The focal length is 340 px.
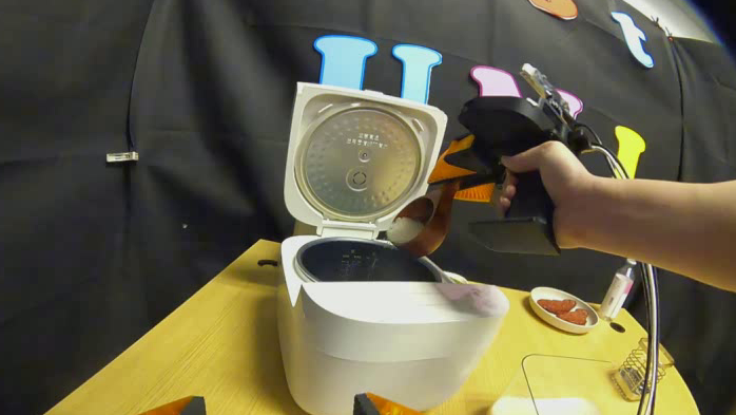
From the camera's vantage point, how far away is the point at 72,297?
576 mm

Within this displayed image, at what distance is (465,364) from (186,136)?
2.933 feet

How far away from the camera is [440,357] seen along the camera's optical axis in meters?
0.31

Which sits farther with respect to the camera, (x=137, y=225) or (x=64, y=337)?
(x=137, y=225)

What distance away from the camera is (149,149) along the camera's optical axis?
2.592 ft

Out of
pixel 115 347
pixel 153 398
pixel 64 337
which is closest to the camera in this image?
pixel 153 398

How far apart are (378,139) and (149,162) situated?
2.237ft

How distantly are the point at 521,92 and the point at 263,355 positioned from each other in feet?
3.09

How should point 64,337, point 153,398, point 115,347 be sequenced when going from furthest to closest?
point 115,347 > point 64,337 > point 153,398

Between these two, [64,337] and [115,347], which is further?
[115,347]

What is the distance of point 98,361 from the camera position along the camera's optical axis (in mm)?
651

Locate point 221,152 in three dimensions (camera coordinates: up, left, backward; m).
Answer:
(0.183, 0.393, -0.861)

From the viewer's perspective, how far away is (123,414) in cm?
21.6

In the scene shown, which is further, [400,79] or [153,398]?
[400,79]

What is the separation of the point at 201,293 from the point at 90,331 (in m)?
0.51

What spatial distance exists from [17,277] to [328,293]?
2.359ft

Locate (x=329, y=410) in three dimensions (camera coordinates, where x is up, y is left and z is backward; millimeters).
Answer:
(-242, 27, -298)

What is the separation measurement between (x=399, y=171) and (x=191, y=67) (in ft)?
2.28

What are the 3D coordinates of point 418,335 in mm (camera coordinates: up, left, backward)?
(-129, -52, -290)

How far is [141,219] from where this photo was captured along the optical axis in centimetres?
80.3

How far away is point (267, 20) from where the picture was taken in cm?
79.2

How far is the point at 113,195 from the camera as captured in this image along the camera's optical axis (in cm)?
71.2

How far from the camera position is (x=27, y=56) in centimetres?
36.1
